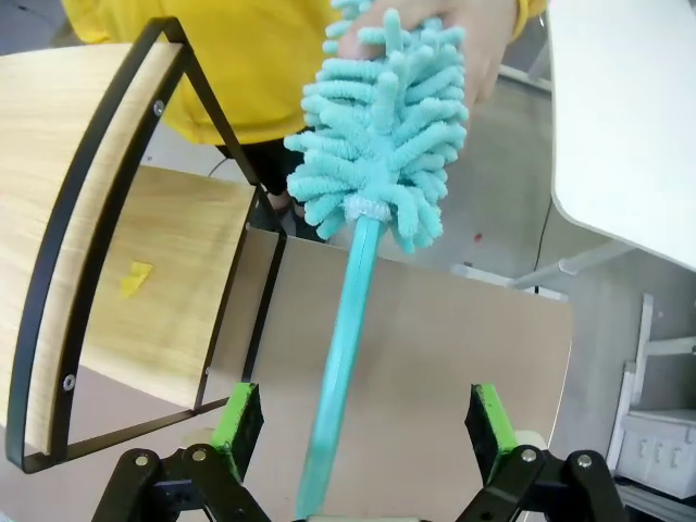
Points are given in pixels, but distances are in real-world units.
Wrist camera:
What's the straight distance from the point at (557, 82) over to the point at (550, 250)?

90.2 cm

Between the point at (530, 407) and the point at (605, 352), how far is it?

102.0 cm

What depth does the camera see the point at (605, 352) at?

114.5 cm

Which is the more faraway one, the point at (189, 208) or the point at (557, 82)?

the point at (557, 82)

how far away is the point at (530, 407) from the camera in this shot

41.2 cm

I'm trying to figure out if the point at (270, 393) or the point at (550, 250) is closer to the camera. Which?

the point at (270, 393)

Say the depth of the point at (367, 402).

44.5 cm

distance from the point at (367, 402) to the point at (189, 208)?

28.9 cm

